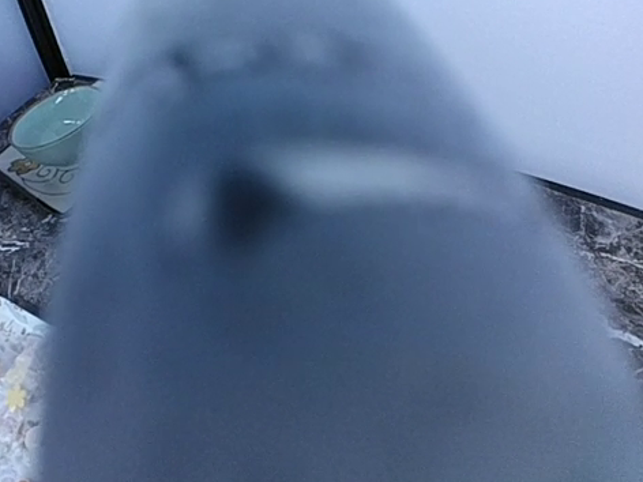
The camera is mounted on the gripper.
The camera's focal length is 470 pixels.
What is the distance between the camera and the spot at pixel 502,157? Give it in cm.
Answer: It's 46.1cm away.
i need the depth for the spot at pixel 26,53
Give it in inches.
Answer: Its depth is about 25.1in.
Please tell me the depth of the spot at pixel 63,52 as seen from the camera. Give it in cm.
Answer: Roughly 67.1cm.
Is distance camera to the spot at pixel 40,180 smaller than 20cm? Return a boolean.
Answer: false
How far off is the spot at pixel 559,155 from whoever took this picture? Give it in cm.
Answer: I'd estimate 43.1cm.
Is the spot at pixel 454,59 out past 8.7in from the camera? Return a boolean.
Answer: true
